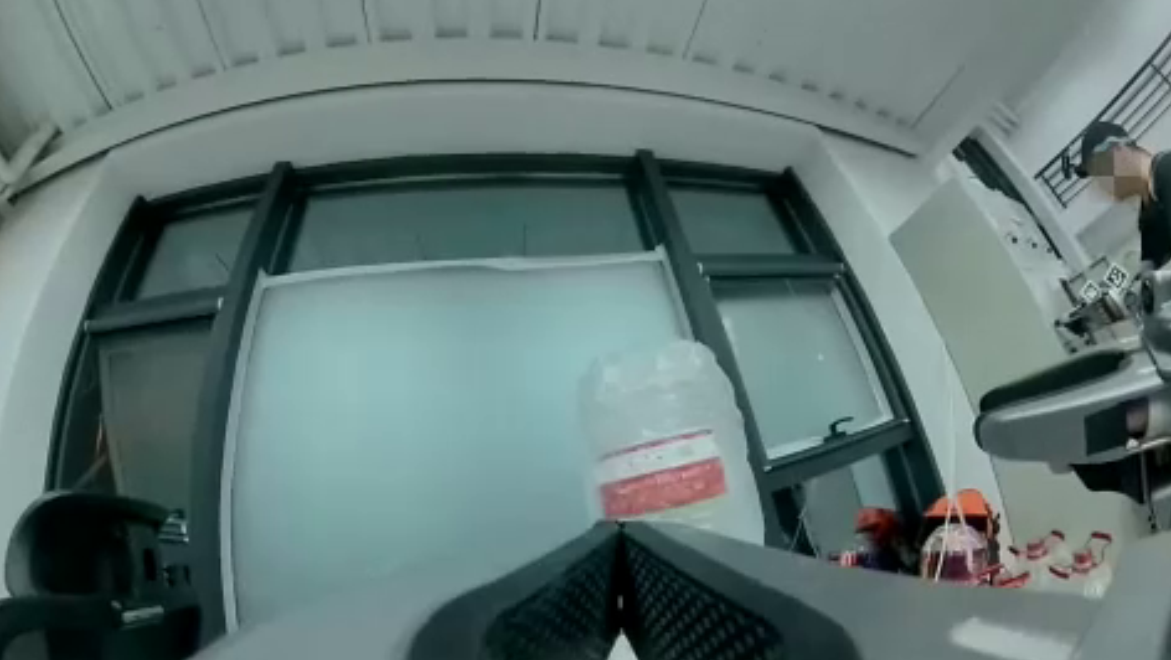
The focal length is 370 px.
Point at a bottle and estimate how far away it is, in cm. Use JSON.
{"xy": [661, 437], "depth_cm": 52.5}
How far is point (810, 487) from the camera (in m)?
1.616
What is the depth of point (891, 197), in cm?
167.2
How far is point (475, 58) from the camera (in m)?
1.287
